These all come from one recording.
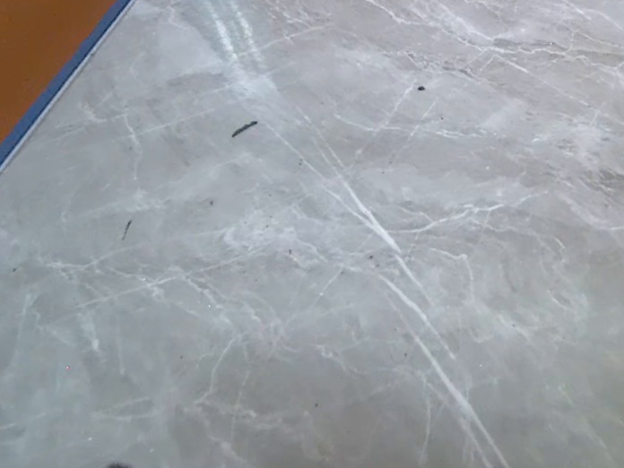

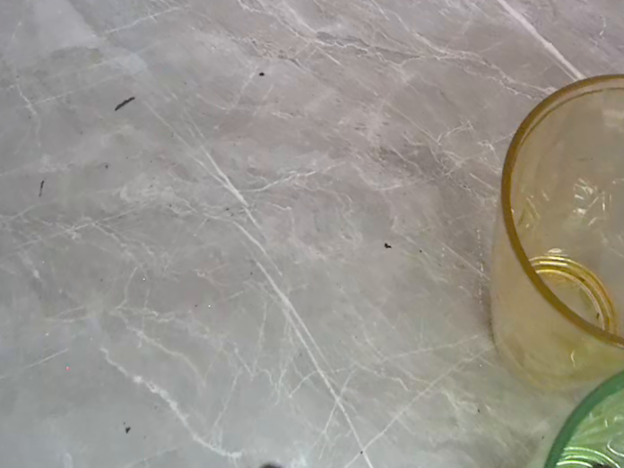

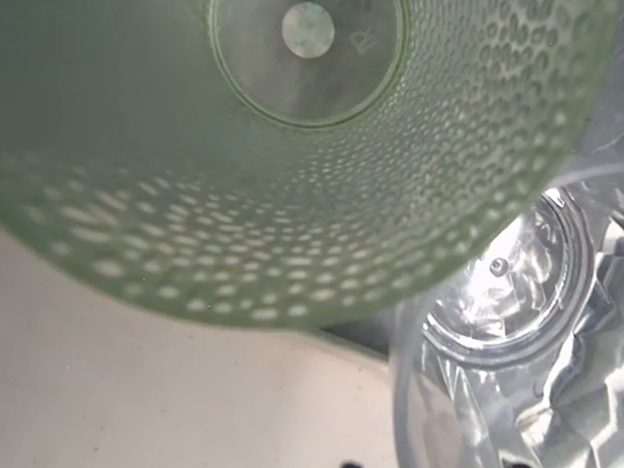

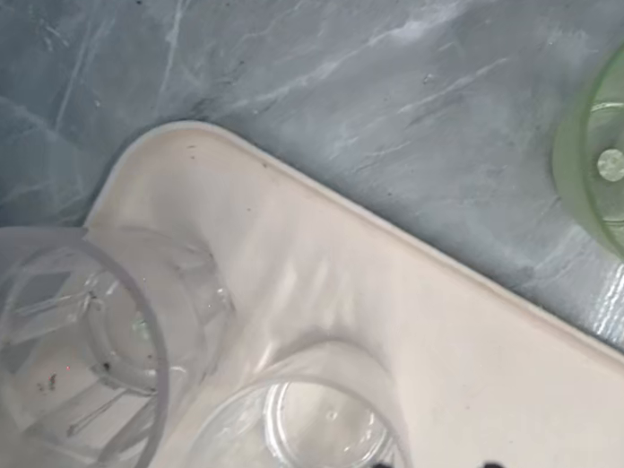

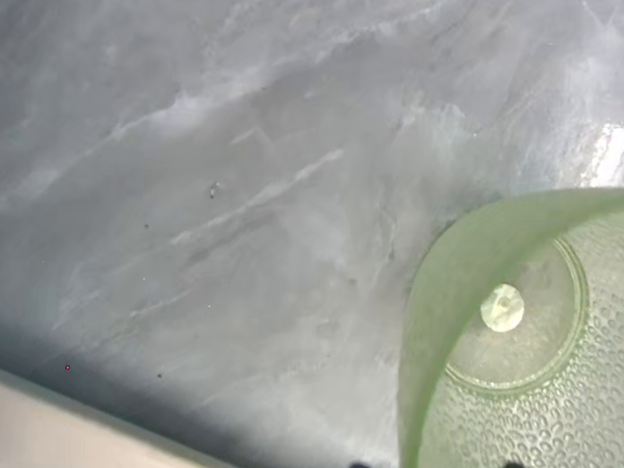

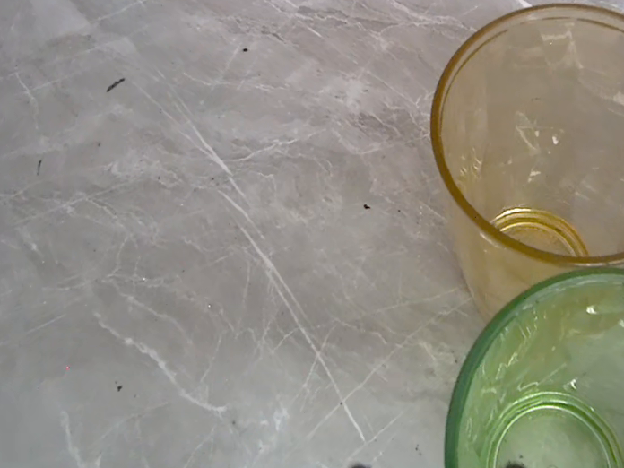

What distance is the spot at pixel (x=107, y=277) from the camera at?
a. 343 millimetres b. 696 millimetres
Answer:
a
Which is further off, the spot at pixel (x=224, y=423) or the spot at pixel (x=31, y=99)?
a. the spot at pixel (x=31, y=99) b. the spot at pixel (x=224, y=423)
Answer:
a
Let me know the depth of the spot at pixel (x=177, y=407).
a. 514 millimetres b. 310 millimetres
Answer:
b
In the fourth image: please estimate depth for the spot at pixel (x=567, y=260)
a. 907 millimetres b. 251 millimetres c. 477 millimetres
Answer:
b
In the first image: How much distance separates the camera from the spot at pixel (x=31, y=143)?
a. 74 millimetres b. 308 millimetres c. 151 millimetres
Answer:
b
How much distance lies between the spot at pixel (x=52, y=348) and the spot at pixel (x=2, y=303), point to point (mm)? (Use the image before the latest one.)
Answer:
17 millimetres
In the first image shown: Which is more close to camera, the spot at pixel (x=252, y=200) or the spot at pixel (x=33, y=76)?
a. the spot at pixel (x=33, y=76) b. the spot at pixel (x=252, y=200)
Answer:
b
